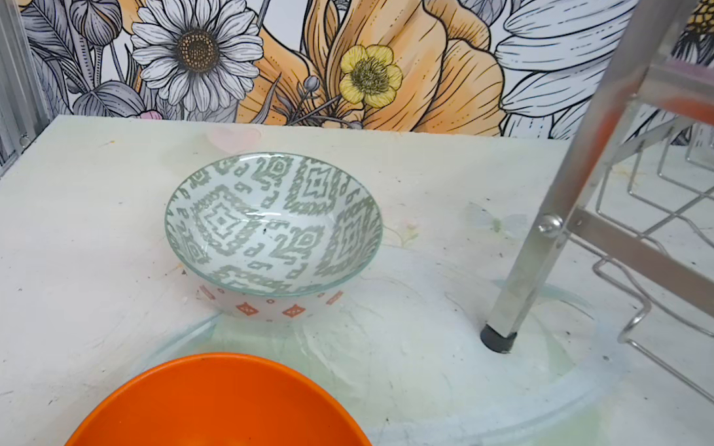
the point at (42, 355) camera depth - 20.6 cm
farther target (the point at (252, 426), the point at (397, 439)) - the point at (397, 439)
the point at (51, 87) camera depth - 40.5 cm
